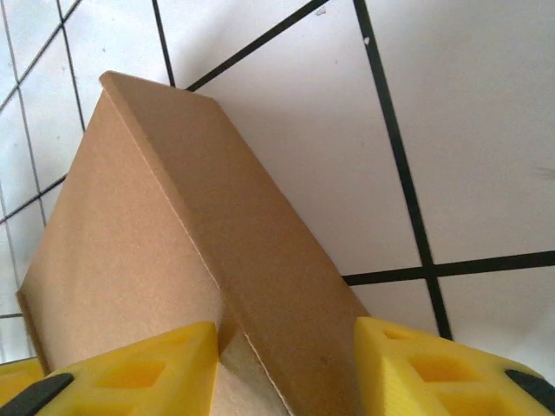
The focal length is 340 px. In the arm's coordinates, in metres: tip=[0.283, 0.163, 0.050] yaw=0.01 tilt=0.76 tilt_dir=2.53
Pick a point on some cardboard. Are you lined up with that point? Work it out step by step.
Cardboard: at (172, 231)
Spot straight below the gripper: (284, 337)
Offset right in the image ≈ -0.033 m
Offset up in the image ≈ 0.029 m
Image right, in the arm's axes = (cos(yaw), sin(yaw)) = (cos(0.01), sin(0.01)) = (1.000, 0.010)
Image up, in the arm's axes = (-sin(yaw), cos(yaw)) = (-0.010, 1.000)
Move = offset right · image right + offset up · image up = -0.033 · (1.000, 0.010) + 0.029 · (-0.010, 1.000) = (-0.033, 0.029) m
Goal = tip + move = (0.283, 0.163) + (-0.033, 0.029) = (0.250, 0.192) m
Distance to move = √((-0.033)² + 0.029²) = 0.044 m
Lined up (within 0.02 m)? 0.044 ≥ 0.02, so no
